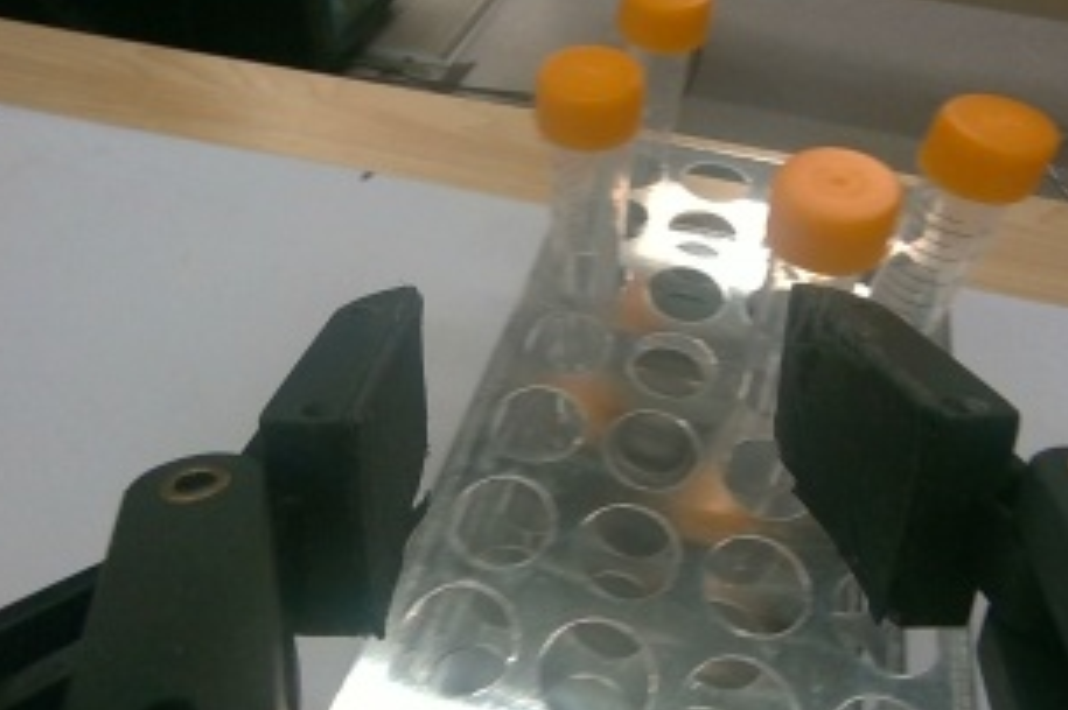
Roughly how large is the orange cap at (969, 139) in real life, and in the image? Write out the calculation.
Real size ≈ 2.0 cm
Edges: (931, 123), (1041, 170)
Size in pixels = sqrt((1041 - 931)^2 + (170 - 123)^2) = 120 px
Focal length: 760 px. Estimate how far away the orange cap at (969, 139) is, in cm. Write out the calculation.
Depth = focal length * real size / size in pixels = 760 * 2.0 / 120 = 12.7 cm
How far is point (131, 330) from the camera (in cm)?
26.9
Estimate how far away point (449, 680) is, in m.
0.123
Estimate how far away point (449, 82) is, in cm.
168.7
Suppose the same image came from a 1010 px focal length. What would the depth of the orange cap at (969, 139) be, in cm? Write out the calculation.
Depth = focal length * real size / size in pixels = 1010 * 2.0 / 120 = 16.8 cm
